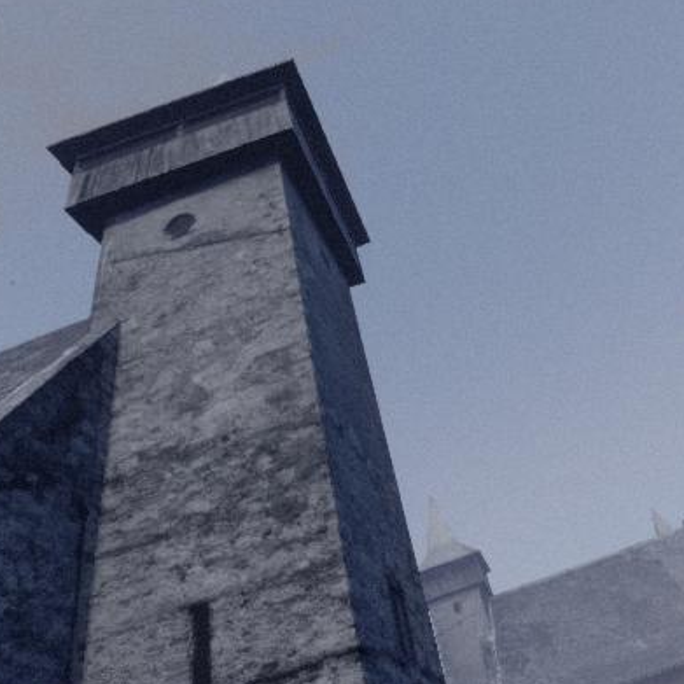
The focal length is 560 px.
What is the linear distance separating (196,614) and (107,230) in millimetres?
6447

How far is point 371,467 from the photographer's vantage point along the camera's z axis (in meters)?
7.60

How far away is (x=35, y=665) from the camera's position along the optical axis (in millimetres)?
5166

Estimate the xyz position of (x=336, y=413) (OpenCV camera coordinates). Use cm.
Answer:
(-2, 84, 684)

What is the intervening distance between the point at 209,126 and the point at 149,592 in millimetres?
7148

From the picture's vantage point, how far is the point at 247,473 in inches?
239

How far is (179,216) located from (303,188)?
2091mm

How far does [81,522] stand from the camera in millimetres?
6190

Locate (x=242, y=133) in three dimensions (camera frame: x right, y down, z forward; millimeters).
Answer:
(-1549, -3378, 9182)

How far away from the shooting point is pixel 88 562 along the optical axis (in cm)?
609

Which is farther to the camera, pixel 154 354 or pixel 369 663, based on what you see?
pixel 154 354

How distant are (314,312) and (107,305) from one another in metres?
3.03

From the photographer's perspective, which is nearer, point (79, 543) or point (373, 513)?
point (79, 543)

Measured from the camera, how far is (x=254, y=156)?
920cm

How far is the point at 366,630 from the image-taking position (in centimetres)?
510

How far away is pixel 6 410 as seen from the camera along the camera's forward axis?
596 centimetres

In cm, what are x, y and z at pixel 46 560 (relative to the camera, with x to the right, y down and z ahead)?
(-261, 195, 562)

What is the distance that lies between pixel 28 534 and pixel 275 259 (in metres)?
4.05

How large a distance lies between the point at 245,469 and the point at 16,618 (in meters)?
2.12

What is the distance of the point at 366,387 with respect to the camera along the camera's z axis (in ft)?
30.7

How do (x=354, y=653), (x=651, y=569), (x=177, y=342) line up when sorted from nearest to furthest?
(x=354, y=653), (x=177, y=342), (x=651, y=569)

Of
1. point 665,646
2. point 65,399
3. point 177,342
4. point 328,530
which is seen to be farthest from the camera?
point 665,646

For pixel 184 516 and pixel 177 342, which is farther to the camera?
pixel 177 342
